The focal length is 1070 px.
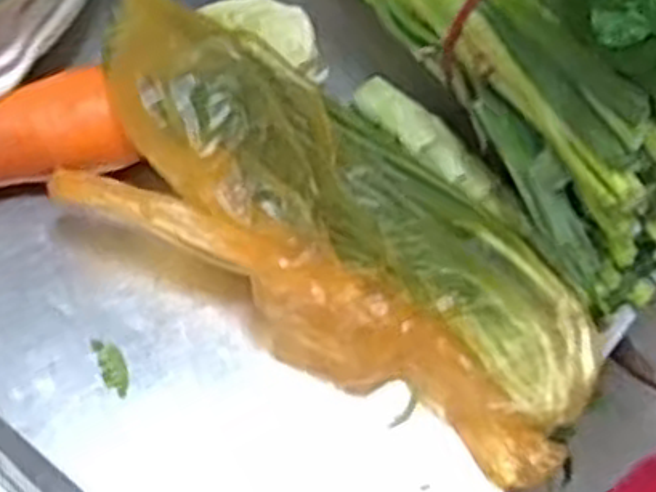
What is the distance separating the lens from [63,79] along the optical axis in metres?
0.71

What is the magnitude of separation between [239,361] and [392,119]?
201mm

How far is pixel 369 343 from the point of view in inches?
25.80

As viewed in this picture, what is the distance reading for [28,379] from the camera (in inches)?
27.05

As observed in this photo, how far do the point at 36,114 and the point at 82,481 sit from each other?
23.7 cm

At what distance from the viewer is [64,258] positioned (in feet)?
2.39

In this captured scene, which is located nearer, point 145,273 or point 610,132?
point 610,132

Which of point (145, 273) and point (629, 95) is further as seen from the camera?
point (145, 273)

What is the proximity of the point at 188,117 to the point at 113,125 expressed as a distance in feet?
0.27

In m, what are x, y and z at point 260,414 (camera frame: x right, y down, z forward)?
(-0.044, 0.110, 0.695)

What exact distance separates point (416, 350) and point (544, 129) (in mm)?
159

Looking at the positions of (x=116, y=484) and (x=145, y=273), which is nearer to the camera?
(x=116, y=484)

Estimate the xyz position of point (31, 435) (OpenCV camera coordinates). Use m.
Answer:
(-0.186, 0.118, 0.668)

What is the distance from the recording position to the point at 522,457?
2.192 feet

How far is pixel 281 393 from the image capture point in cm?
70.6

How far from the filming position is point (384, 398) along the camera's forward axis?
0.71 m

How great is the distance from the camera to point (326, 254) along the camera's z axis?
0.65 m

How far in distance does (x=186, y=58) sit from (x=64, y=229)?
0.16 metres

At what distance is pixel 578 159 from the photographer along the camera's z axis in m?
0.64

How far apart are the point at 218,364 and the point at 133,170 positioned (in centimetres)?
14.1

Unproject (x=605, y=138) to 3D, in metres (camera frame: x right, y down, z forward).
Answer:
(0.160, -0.062, 0.617)
